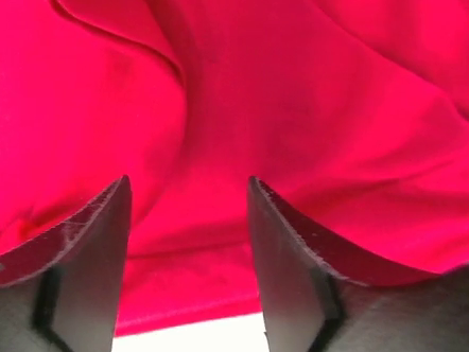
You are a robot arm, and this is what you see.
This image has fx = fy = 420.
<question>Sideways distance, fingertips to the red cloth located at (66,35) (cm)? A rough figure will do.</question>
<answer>Probably 5 cm left.</answer>
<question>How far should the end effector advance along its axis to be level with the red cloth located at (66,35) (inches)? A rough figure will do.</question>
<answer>Roughly 2 in ahead of the tips.</answer>
